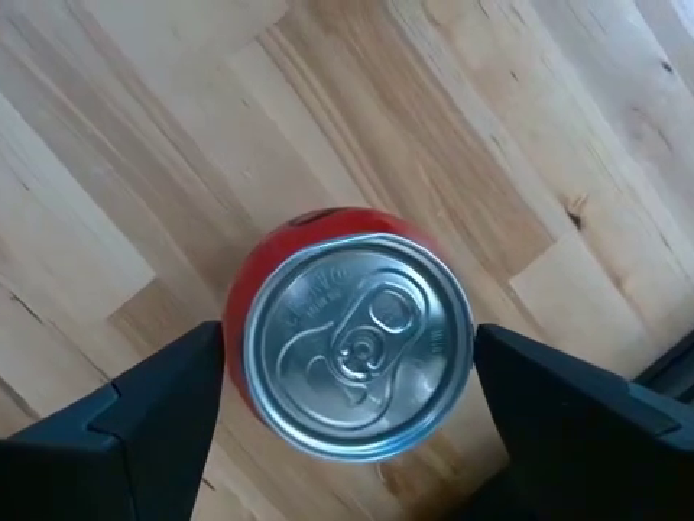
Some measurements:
[request] In the tool frame, what's the up/down move from the current aim to the red cola can located at (347, 317)?
[reply] 0.2 in up.
[request] Say the depth of the red cola can located at (347, 317).
[reply] 4.4 in.
